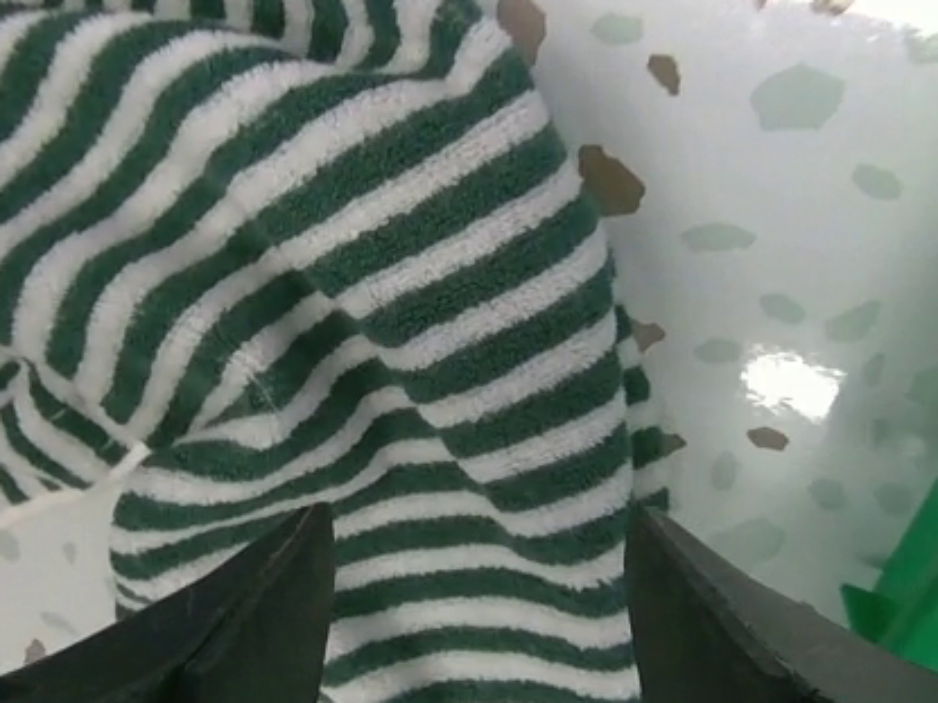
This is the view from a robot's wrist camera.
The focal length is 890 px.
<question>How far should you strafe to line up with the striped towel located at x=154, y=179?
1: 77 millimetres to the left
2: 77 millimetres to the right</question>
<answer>1</answer>
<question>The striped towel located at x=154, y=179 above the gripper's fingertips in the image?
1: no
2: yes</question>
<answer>2</answer>
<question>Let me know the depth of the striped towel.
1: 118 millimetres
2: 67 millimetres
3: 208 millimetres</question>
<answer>3</answer>
